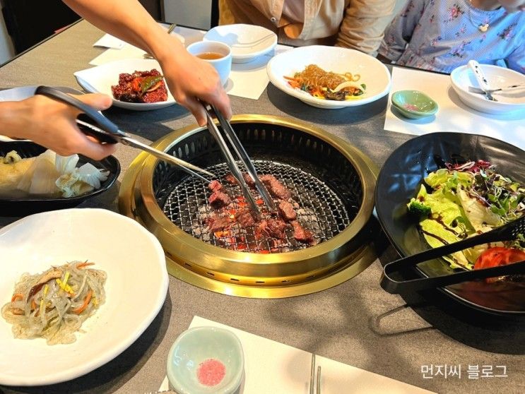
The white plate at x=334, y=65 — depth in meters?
The depth is 1.091 m.
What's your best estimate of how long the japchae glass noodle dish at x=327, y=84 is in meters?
Maybe 0.151 m.
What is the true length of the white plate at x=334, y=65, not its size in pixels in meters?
About 0.234 m, I think.
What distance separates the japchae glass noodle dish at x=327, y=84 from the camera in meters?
It's 1.037 m away.
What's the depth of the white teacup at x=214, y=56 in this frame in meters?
I'd say 1.006 m.
